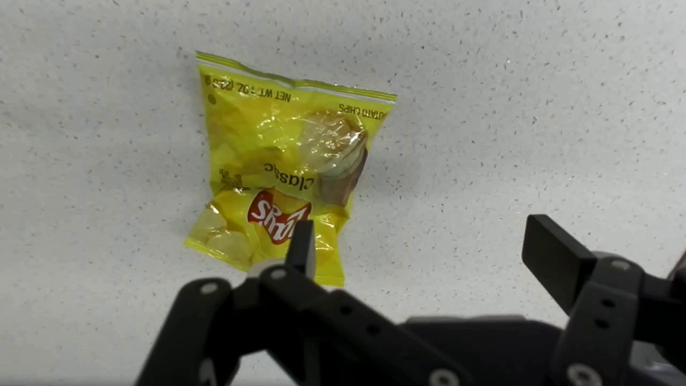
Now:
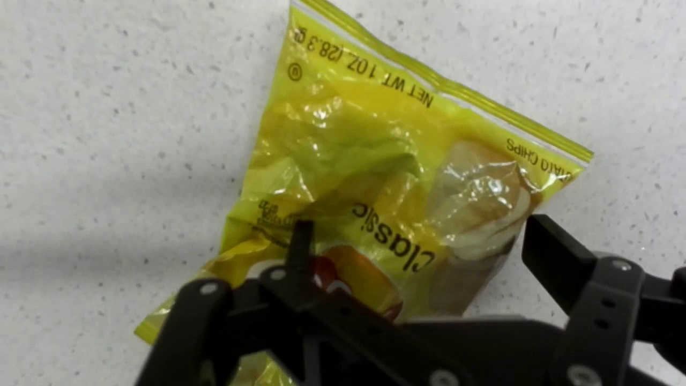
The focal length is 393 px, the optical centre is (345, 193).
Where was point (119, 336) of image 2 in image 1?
[151, 22]
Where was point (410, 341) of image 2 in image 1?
on the gripper
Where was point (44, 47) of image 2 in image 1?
out of view
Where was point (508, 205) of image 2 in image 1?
moved
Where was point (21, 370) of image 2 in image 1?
[72, 45]
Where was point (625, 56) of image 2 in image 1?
out of view
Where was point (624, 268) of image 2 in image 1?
on the gripper
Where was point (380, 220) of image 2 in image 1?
moved
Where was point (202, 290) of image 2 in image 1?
on the gripper
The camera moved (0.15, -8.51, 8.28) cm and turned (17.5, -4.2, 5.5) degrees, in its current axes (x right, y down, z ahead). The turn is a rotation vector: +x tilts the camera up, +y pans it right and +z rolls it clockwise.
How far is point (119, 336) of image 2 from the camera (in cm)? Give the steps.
In image 1: (151, 22)
Lens distortion: small
With the camera's turn undone = (151, 22) rotated by (-17.5, 4.2, -5.5) degrees = (190, 170)
Shift in y = 170 − 336 = -166 px
Pixels from centre = 170 − 193 = -23 px
Depth = (focal length × move down − pixels from centre × move ahead) / shift = (393 × (-8.51) − (-23) × 8.28) / (-166) = (-3344.43 − (-190.44)) / (-166) = -3153.99 / (-166) = 19.0 cm
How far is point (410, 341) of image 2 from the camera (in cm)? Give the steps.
In image 1: it moves with the camera, so can't triangulate
Depth by eye ≈ 8.0 cm
